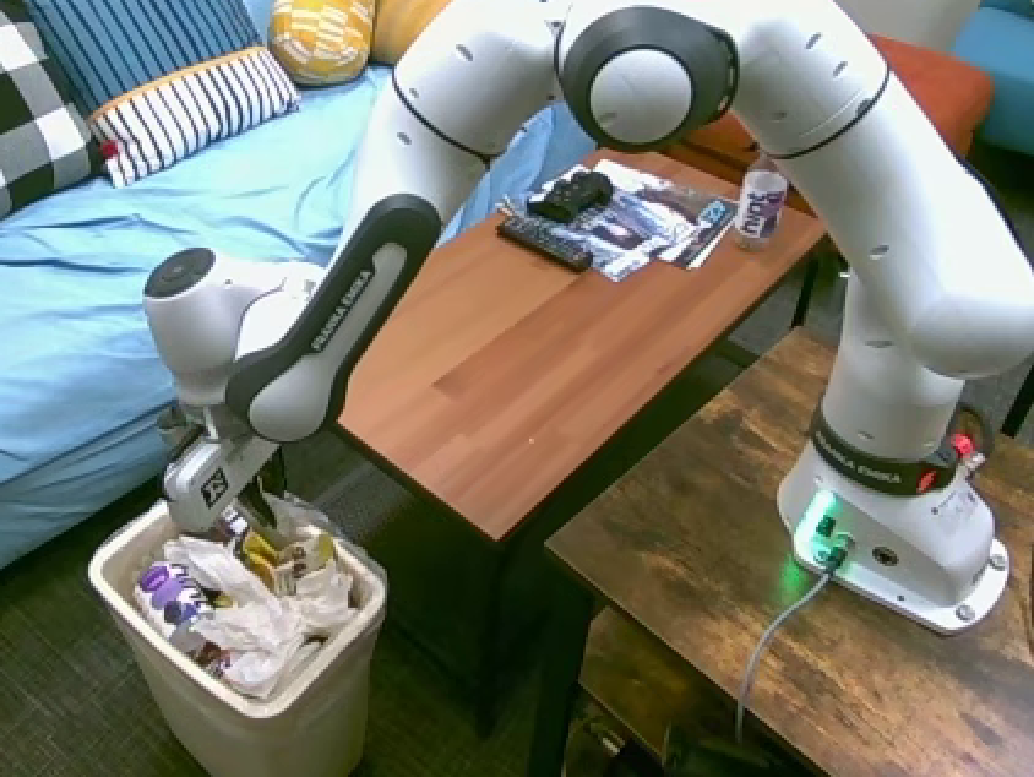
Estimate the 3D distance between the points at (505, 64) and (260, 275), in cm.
30.2
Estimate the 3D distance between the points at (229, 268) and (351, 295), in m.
0.153
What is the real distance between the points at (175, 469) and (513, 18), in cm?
51.7
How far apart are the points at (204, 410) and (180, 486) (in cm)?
7.4
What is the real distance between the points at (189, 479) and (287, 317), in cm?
19.9
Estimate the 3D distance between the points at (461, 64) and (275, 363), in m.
0.283
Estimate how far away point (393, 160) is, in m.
0.760
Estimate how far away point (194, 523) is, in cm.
92.4
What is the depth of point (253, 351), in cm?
81.4
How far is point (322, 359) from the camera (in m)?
0.791
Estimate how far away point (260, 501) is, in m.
1.020
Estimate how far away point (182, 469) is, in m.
0.910
